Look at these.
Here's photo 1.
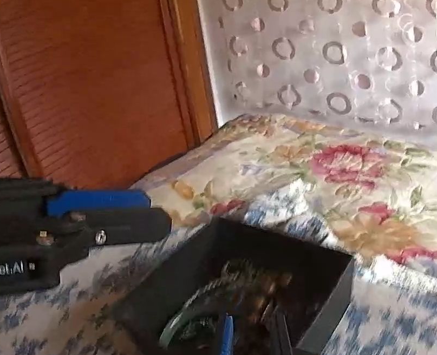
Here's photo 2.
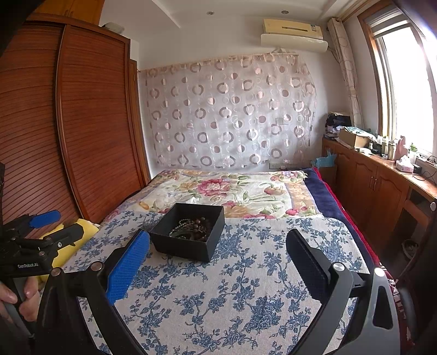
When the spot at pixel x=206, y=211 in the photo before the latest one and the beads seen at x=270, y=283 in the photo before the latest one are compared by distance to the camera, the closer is the beads seen at x=270, y=283 in the photo before the latest one.
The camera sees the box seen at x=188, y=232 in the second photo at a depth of 37.4 centimetres.
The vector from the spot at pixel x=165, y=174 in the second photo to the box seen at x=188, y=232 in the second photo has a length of 124.9 centimetres.
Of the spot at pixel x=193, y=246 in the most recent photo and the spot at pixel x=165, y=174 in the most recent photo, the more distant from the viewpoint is the spot at pixel x=165, y=174 in the most recent photo.
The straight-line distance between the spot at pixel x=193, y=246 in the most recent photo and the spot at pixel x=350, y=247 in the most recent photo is 33.6 centimetres.
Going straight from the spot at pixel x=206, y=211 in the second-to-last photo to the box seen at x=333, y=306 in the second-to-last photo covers 72.7 centimetres.
